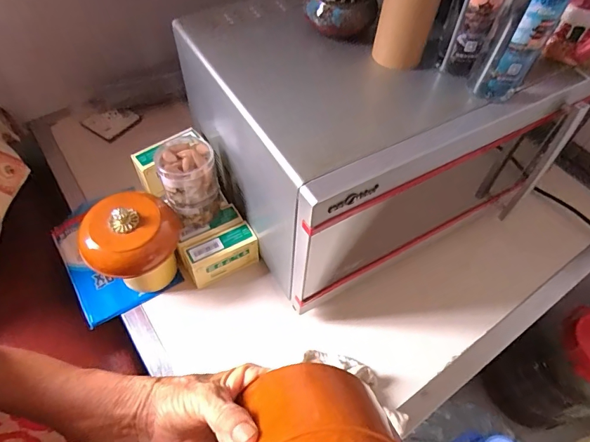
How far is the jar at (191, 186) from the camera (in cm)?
58.2
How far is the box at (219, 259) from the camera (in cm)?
62.1
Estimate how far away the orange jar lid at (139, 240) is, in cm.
53.8
